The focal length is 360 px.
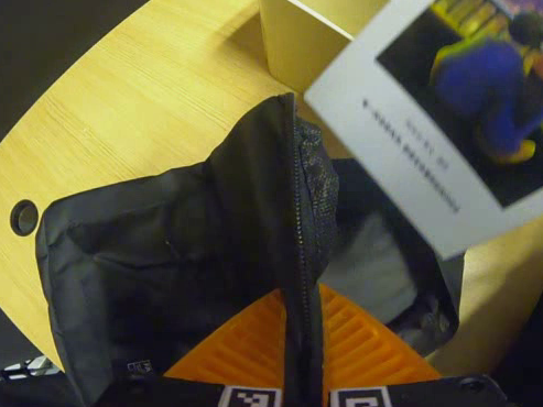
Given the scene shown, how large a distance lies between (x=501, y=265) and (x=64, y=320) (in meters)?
0.54

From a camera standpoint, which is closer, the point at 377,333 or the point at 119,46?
the point at 377,333

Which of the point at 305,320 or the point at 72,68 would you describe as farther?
the point at 72,68

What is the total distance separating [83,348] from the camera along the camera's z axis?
11.55 inches

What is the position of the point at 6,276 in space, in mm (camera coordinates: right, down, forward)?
(-392, 142, 405)

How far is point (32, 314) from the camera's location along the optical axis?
1.291 feet

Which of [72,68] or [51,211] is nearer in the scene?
[51,211]

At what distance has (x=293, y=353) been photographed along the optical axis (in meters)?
0.09

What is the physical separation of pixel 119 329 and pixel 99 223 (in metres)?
0.13

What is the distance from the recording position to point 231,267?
1.150ft

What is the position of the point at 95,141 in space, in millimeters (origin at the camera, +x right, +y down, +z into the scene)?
(-257, -93, 459)

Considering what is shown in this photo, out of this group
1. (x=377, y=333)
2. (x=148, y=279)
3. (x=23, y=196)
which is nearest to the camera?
(x=377, y=333)

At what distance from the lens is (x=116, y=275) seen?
0.33 meters

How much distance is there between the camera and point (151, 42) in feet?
1.62

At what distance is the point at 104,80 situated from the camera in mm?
479

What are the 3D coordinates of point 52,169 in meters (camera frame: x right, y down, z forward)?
(-0.325, -0.043, 0.448)

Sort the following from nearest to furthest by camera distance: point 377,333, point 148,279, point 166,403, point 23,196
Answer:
point 166,403 → point 377,333 → point 148,279 → point 23,196

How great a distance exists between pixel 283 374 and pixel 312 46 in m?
0.37

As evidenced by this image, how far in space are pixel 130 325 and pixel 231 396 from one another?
0.975 ft

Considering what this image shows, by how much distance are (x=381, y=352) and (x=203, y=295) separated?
0.28m

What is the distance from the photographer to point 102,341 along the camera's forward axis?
12.00 inches

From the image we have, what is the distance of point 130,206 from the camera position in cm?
35.9

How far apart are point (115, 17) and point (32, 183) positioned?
1.107ft
